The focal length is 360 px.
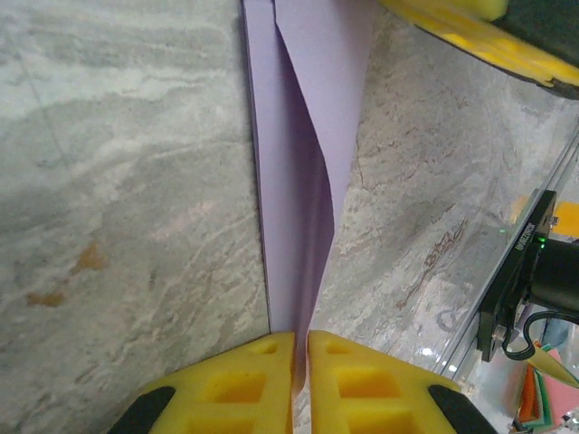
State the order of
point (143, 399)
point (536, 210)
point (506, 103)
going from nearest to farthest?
point (143, 399), point (506, 103), point (536, 210)

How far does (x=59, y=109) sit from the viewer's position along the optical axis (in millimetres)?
48

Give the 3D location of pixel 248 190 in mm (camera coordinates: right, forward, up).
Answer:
(-10, 75, 6)

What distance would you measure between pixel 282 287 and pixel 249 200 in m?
0.026

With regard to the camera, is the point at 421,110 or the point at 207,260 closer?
the point at 207,260

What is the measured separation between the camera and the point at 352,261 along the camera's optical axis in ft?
0.370

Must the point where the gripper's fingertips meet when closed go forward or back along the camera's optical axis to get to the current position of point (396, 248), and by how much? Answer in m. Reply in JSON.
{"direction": "forward", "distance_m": 0.042}

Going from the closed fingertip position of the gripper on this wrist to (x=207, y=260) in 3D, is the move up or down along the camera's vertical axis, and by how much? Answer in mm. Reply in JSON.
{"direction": "up", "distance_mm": 26}

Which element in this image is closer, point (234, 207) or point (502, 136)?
point (234, 207)

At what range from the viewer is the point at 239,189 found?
0.073 m

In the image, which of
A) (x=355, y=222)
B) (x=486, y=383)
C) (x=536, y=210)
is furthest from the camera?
(x=486, y=383)

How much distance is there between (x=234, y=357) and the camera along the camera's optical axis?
0.075m

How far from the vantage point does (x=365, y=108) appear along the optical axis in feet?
0.327

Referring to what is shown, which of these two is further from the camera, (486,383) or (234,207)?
(486,383)

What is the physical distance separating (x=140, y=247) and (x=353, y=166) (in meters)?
0.063

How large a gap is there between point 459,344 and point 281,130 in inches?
8.99

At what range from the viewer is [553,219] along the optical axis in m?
0.390

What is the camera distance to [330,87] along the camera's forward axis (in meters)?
0.086

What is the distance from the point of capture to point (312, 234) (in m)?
0.094

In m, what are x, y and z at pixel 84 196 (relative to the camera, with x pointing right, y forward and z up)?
(-0.031, 0.052, 0.003)

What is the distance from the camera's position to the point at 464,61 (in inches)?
5.66

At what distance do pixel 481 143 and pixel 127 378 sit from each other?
7.39 inches

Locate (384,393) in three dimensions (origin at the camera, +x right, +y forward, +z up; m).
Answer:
(0.018, 0.071, -0.035)

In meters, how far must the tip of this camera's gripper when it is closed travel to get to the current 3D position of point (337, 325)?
0.026

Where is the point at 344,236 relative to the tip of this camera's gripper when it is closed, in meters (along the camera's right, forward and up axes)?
(0.014, 0.013, 0.029)

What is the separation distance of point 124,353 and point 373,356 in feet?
0.159

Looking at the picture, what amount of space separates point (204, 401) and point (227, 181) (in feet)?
0.132
